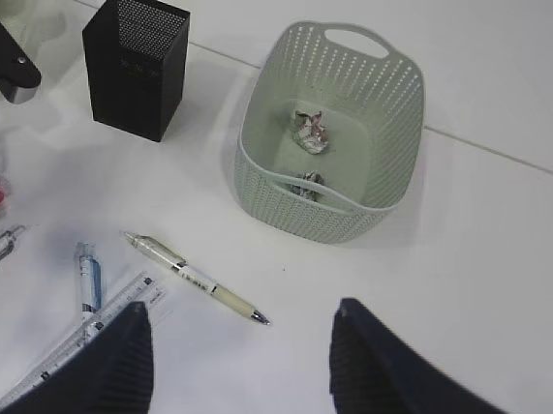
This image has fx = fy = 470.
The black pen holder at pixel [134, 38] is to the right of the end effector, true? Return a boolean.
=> false
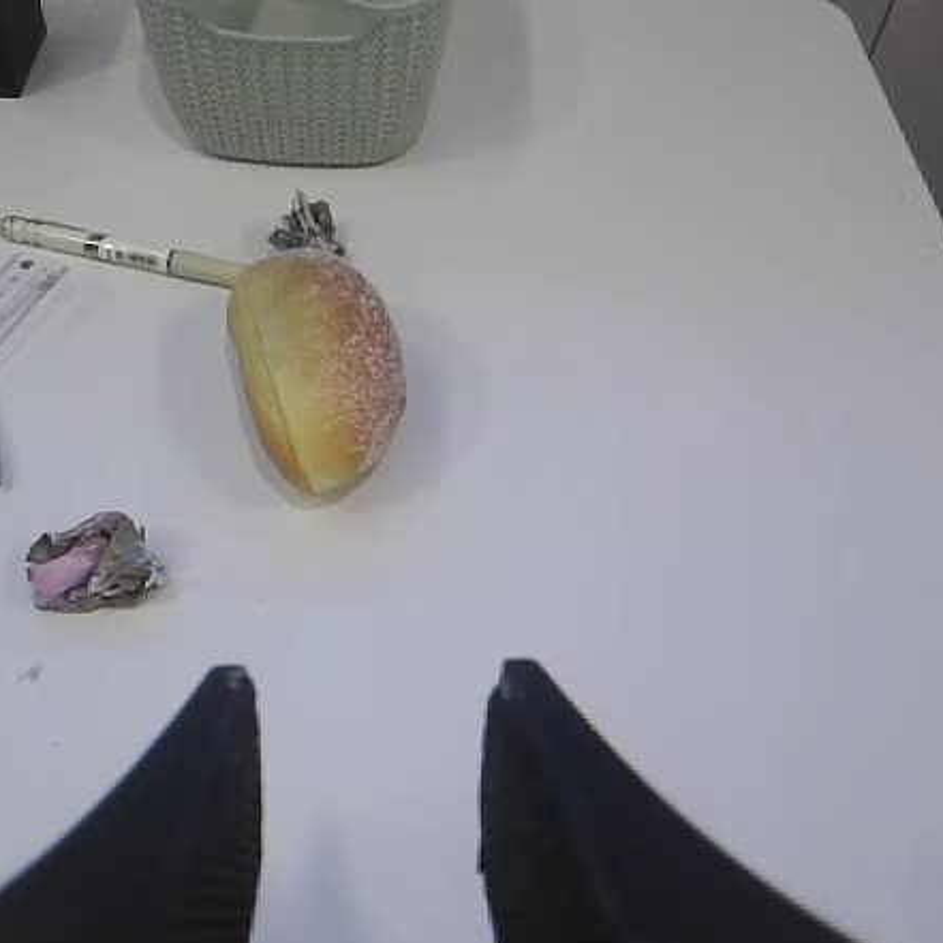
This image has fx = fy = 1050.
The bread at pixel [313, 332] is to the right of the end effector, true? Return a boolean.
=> false
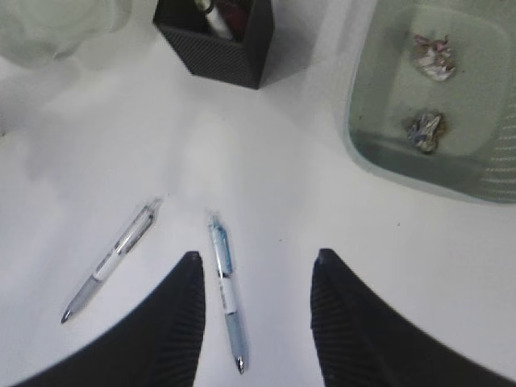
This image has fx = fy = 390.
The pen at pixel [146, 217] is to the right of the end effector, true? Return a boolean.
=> false
